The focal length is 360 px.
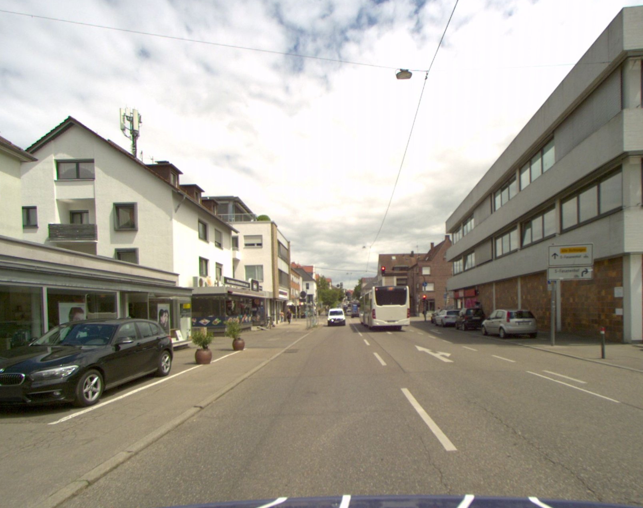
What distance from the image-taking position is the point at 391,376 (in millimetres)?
8478

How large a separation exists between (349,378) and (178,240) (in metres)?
17.7

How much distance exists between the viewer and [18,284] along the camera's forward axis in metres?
7.68

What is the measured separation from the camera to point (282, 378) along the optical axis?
9.16 meters

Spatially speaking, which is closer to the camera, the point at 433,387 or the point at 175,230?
the point at 433,387

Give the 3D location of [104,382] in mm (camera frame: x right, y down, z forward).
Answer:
(-3864, 2330, 6524)

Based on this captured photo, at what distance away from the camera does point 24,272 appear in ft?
28.8

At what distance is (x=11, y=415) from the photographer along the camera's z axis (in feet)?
17.5

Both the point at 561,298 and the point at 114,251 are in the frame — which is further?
the point at 114,251

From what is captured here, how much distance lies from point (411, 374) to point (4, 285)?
344 inches

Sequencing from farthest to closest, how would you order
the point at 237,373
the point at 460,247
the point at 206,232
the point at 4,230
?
the point at 460,247
the point at 206,232
the point at 4,230
the point at 237,373

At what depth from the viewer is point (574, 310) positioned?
651 inches

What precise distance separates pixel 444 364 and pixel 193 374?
23.3ft

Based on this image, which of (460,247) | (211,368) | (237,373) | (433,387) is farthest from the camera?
(460,247)

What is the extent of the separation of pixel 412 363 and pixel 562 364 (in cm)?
436

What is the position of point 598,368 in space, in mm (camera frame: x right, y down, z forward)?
(7650, 3106, 9115)

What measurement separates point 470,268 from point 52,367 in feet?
117

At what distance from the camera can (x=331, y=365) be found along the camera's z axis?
10701mm

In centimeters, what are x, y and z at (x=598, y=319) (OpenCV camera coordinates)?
(1201, 278, 1462)

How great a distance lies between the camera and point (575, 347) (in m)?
13.4

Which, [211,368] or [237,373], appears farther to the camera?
[211,368]

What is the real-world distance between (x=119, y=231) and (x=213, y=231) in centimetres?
758

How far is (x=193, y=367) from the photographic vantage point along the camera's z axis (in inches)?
428
